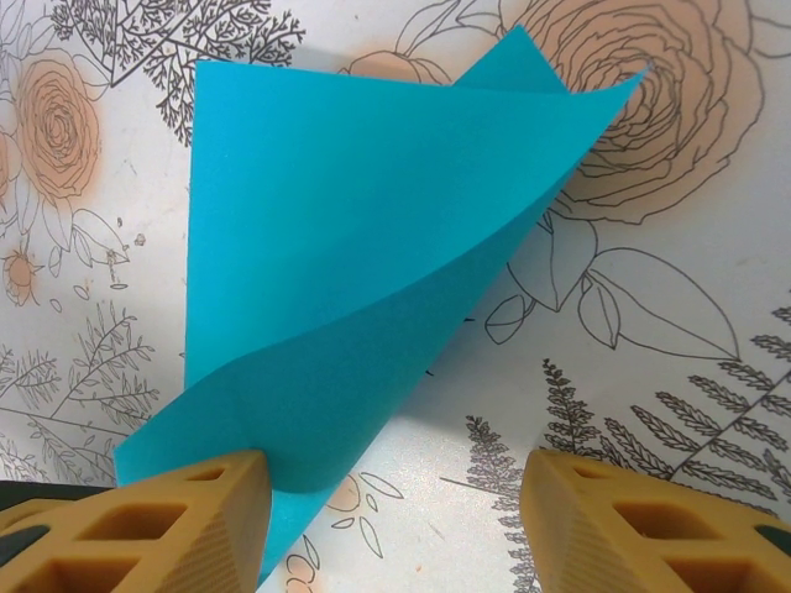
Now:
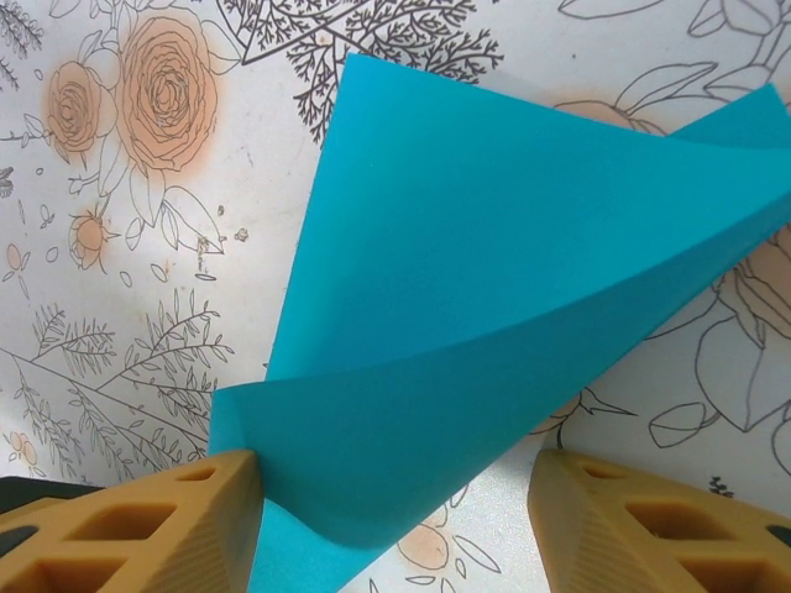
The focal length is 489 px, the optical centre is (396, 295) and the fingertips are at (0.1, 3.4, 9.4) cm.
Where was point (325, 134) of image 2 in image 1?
[187, 132]
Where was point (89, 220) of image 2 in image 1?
[17, 259]
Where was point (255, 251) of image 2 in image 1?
[153, 252]
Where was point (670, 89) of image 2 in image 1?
[433, 26]
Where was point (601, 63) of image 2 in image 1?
[377, 18]
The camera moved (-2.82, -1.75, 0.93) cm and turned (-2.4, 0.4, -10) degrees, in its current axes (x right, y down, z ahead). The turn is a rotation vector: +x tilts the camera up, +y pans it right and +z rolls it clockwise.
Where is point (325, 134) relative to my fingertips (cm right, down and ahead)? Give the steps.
In image 1: (187, 132)
Lens distortion: small
With the camera's turn undone = (187, 132) rotated by (2.4, -0.4, 10) degrees = (213, 73)
Parallax in x = 213 - 325 = -112 px
Pixels from centre = 213 - 396 = -183 px
Depth = (focal length * move right - pixels from centre * move ahead) / parallax = (489 * (-2.82) - (-183) * 0.93) / (-112) = (-1378.98 - (-170.19)) / (-112) = -1208.79 / (-112) = 10.8 cm
Right of the camera = (x - centre x) * depth / focal length = (325 - 396) * 10.8 / 489 = -1.6 cm
Down from the camera = (y - centre y) * depth / focal length = (134 - 295) * 10.8 / 489 = -3.6 cm
Offset = (right, down, depth) - fingertips = (-1.6, -3.6, 10.8) - (0.1, 3.4, 9.4) = (-1.7, -7.0, 1.4) cm
Between the fingers? no
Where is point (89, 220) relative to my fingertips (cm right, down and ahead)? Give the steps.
In image 1: (17, 259)
Lens distortion: small
With the camera's turn undone = (17, 259) rotated by (2.4, -0.4, 10) degrees = (23, 172)
Parallax in x = 23 - 89 = -66 px
Pixels from centre = 23 - 396 = -373 px
Depth = (focal length * move right - pixels from centre * move ahead) / parallax = (489 * (-2.82) - (-373) * 0.93) / (-66) = (-1378.98 - (-346.89)) / (-66) = -1032.09 / (-66) = 15.6 cm
Right of the camera = (x - centre x) * depth / focal length = (89 - 396) * 15.6 / 489 = -9.8 cm
Down from the camera = (y - centre y) * depth / focal length = (220 - 295) * 15.6 / 489 = -2.4 cm
Offset = (right, down, depth) - fingertips = (-9.8, -2.4, 15.6) - (0.1, 3.4, 9.4) = (-9.9, -5.8, 6.2) cm
Between the fingers? no
